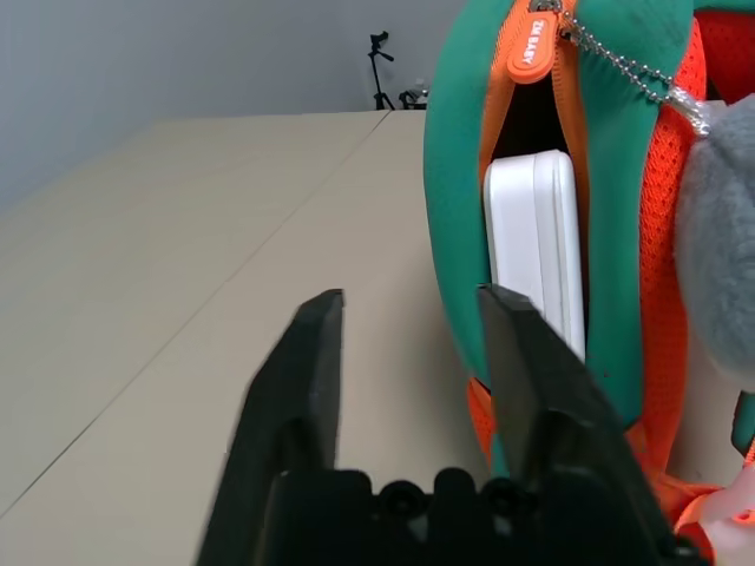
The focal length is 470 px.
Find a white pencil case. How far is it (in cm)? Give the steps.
Position in the image: (537, 252)
Edge pixels: (489, 261), (579, 253)
Apparent span = sqrt((579 - 489)^2 + (261 - 253)^2) = 90 px
True span ≈ 3.0 cm
Distance from the camera = focal length * true span / apparent span = 470 * 3.0 / 90 = 15.7 cm
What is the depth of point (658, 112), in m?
0.133
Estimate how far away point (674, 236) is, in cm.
13.8
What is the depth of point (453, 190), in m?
0.171
